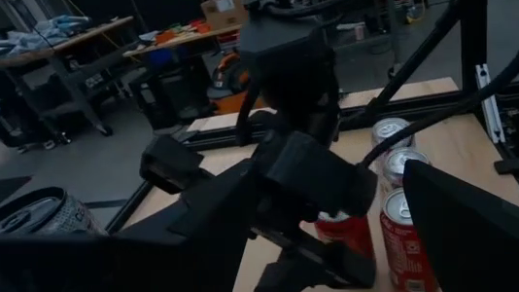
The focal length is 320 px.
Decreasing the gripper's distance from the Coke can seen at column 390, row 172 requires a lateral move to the right.
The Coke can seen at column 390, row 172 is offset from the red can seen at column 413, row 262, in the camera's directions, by 0.4 inches to the left, 3.5 inches up and 2.2 inches forward.
